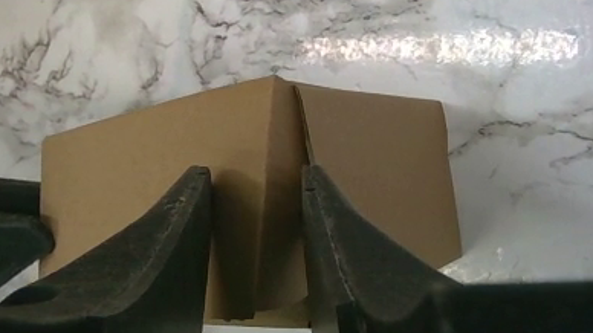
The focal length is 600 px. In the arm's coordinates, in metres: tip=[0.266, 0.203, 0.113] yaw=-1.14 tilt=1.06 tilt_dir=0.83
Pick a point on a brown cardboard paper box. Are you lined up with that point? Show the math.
Brown cardboard paper box: at (255, 130)
Going straight down, the gripper lands at: (257, 181)
Gap right in the picture ≈ 0.001 m
Gap up in the picture ≈ 0.013 m
Picture right, in the arm's axes = (cos(yaw), sin(yaw)) = (cos(-1.14), sin(-1.14)) = (0.418, -0.909)
Picture up, in the arm's axes = (-sin(yaw), cos(yaw)) = (0.909, 0.418)
Move = gap right × picture right + gap up × picture up = 0.001 × (0.418, -0.909) + 0.013 × (0.909, 0.418) = (0.012, 0.005) m
Goal = tip + move = (0.266, 0.203) + (0.012, 0.005) = (0.278, 0.208) m
Length of the move = √(0.012² + 0.005²) = 0.013 m
Lined up (within 0.02 m)? 0.013 < 0.02, so yes
